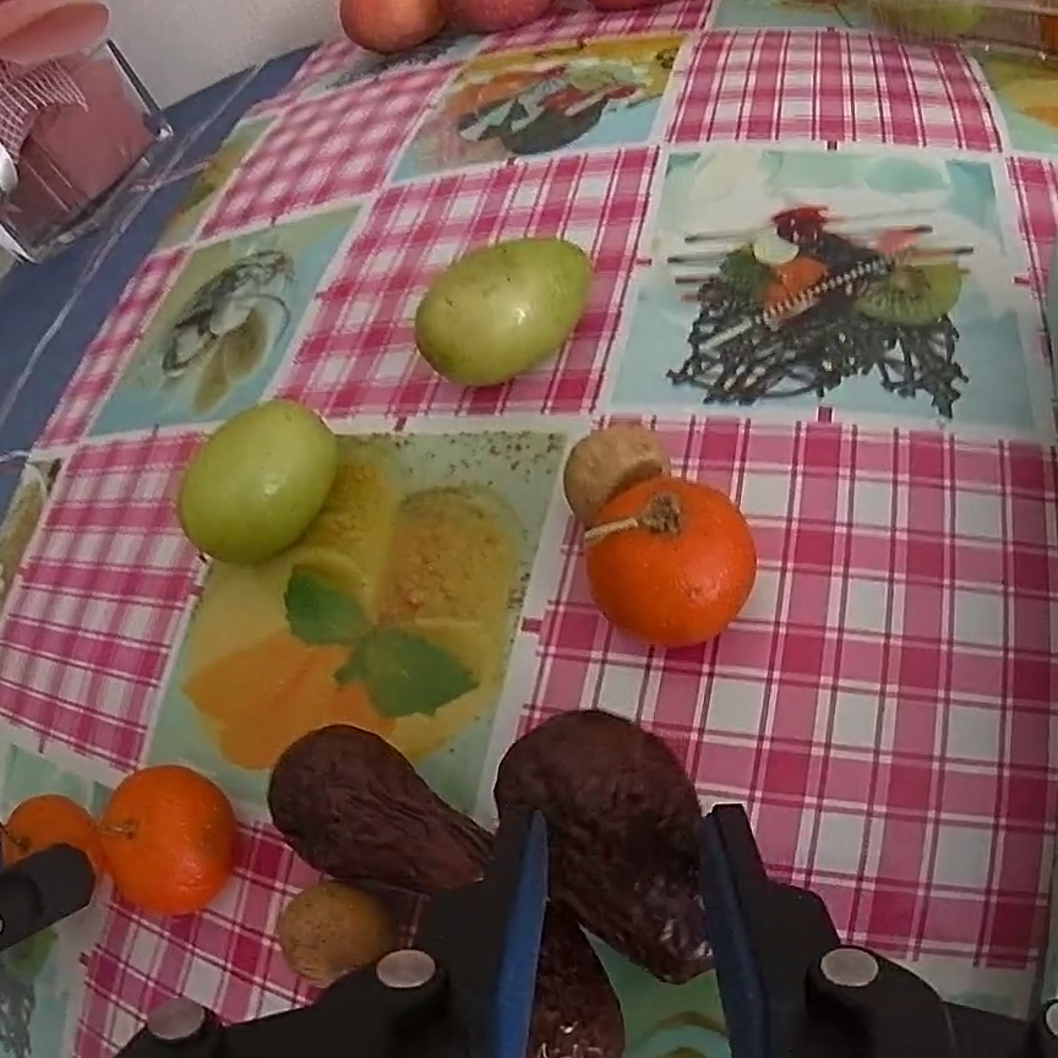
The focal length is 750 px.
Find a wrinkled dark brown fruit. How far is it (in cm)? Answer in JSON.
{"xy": [615, 796], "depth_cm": 12.5}
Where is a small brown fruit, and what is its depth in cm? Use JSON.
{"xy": [615, 458], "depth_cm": 16.5}
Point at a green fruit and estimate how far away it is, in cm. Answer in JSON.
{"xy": [506, 304], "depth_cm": 18.1}
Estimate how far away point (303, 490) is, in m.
0.19
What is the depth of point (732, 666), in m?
0.16
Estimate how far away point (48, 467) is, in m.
0.27
